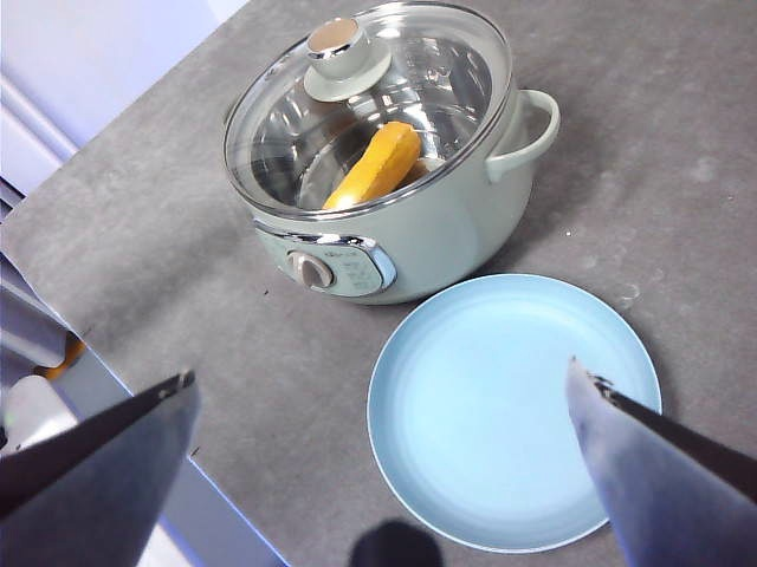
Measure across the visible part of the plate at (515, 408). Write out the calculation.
True size ≈ 19.9 cm
Opposite edges: (446, 537), (567, 283)
Size in the image = √((567 - 446)² + (537 - 283)²) = 281 px
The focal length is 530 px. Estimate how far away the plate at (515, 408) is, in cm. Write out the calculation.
Distance from the camera = focal length × true size / size in the image = 530 × 19.9 / 281 = 37.5 cm
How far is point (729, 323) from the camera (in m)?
0.376
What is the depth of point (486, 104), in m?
0.407
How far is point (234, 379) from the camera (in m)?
0.478
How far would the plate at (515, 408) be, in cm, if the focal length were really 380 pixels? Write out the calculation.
Distance from the camera = focal length × true size / size in the image = 380 × 19.9 / 281 = 26.9 cm
